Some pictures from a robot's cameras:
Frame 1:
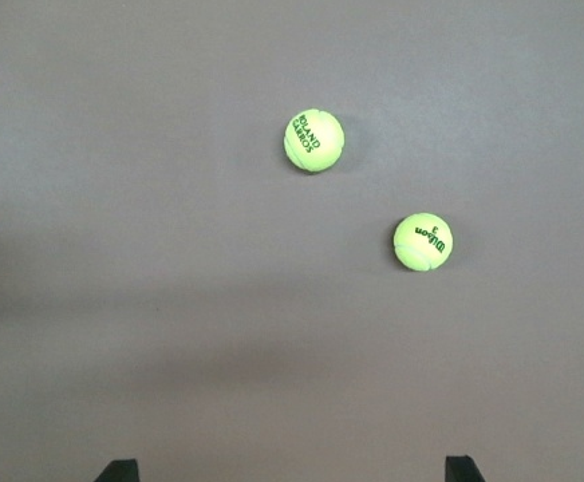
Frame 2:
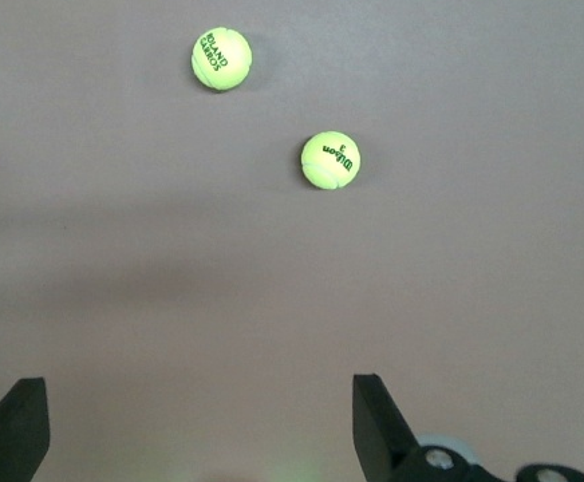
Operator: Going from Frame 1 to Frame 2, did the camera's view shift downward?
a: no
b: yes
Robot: b
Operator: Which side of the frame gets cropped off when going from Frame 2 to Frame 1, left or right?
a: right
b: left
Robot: a
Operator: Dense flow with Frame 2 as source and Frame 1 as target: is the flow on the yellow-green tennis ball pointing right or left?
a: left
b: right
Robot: b
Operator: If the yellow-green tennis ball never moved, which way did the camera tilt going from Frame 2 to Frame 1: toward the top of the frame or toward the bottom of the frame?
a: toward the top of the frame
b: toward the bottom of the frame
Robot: a
